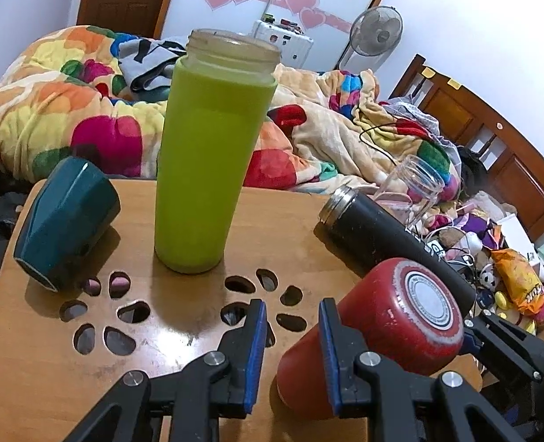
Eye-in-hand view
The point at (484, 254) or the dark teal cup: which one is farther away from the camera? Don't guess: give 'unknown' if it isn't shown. the point at (484, 254)
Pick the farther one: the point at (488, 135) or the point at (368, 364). the point at (488, 135)
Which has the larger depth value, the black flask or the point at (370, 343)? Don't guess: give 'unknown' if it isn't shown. the black flask
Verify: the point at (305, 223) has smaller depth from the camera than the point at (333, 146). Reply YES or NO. YES
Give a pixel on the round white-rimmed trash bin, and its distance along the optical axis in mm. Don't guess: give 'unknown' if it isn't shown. unknown
